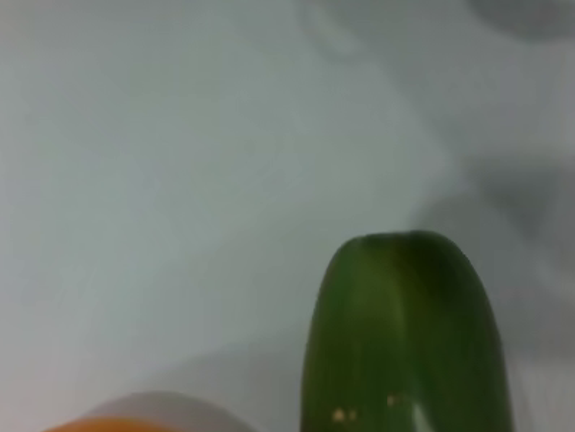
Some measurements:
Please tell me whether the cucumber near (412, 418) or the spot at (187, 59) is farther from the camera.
The spot at (187, 59) is the farther one.
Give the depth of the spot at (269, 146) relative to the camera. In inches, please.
Close to 9.5 inches.
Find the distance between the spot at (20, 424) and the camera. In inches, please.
The spot at (20, 424) sits about 8.9 inches away.
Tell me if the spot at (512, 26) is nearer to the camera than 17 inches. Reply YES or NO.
YES.
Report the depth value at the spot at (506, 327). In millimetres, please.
I'd estimate 230 millimetres.
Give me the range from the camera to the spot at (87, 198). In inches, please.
That's 9.4 inches.
